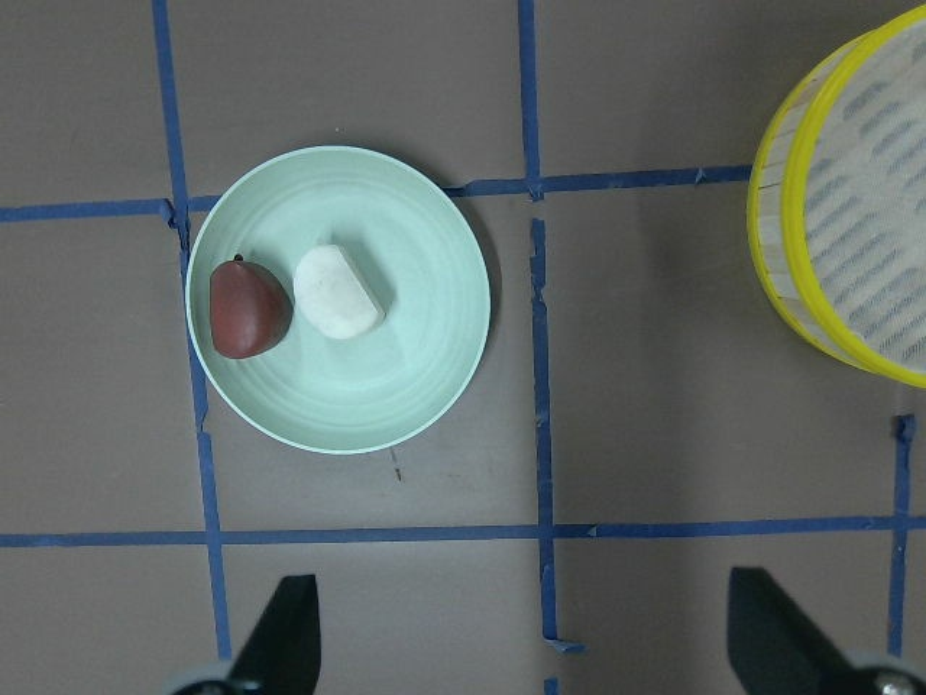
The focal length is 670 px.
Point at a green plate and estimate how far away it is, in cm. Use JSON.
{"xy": [362, 394], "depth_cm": 46.5}
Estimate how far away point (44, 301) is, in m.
0.474
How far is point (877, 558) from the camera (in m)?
0.465
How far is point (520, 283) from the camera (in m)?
0.453
